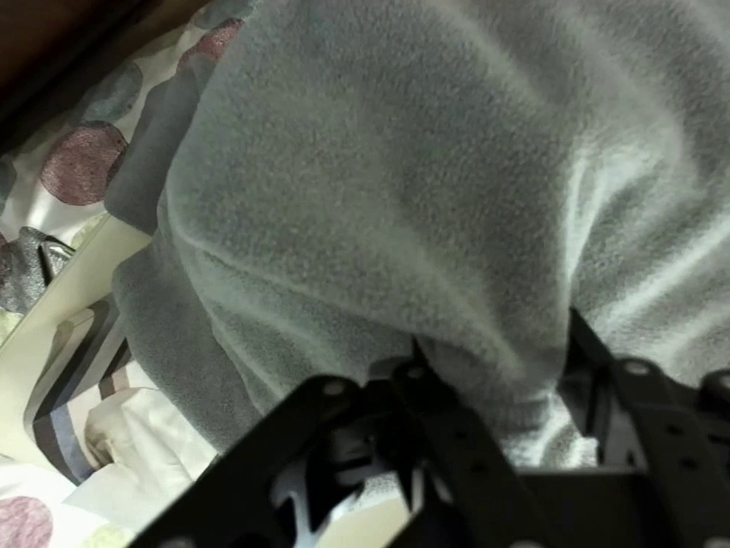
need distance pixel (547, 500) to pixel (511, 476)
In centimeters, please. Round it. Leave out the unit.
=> 1
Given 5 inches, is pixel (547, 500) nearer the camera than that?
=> Yes
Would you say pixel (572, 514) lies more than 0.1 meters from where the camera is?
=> No
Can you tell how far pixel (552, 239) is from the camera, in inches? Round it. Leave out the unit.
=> 5
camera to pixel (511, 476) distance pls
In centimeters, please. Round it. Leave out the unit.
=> 8
